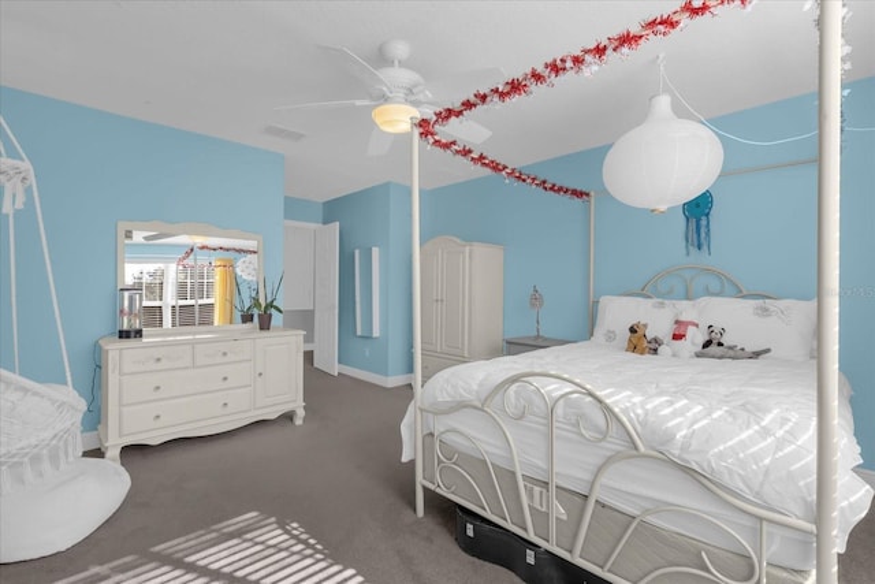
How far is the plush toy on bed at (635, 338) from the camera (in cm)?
294.9
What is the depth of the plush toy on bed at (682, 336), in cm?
280.3
